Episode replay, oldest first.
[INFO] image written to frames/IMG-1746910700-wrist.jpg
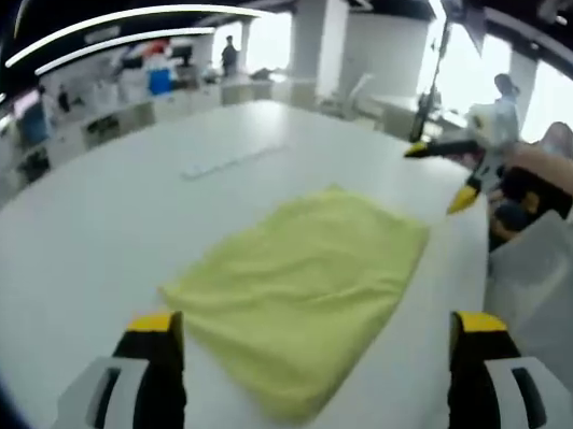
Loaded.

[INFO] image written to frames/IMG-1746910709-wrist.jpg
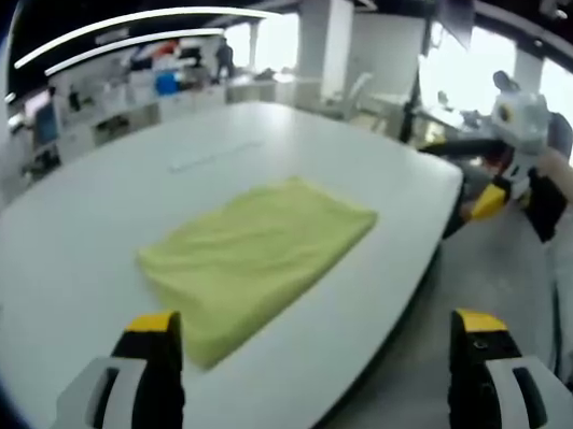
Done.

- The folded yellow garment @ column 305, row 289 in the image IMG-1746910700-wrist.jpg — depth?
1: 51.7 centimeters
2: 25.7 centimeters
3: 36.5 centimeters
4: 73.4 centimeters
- 2
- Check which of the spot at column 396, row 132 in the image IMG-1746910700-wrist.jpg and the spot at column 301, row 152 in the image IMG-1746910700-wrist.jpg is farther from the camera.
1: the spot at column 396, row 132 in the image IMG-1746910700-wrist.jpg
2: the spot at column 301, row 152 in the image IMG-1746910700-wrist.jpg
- 1
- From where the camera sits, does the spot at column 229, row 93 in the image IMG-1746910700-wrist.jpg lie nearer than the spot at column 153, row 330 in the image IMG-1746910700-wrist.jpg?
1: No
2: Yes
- 1
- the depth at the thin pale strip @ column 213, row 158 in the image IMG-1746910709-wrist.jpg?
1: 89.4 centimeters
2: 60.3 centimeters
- 2
